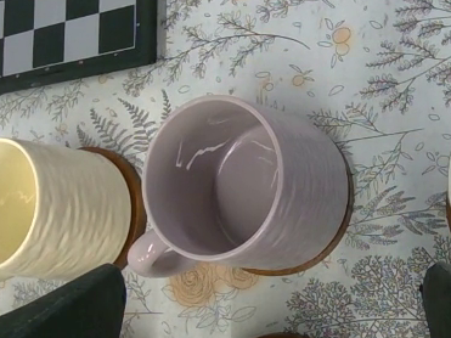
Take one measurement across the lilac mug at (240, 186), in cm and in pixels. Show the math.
Actual size ≈ 12.2 cm
Edge pixels: (142, 186), (348, 186)
Size in pixels = 348 − 142 = 206 px
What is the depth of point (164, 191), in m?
0.311
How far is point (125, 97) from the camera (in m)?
0.432
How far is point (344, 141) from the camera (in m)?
0.356
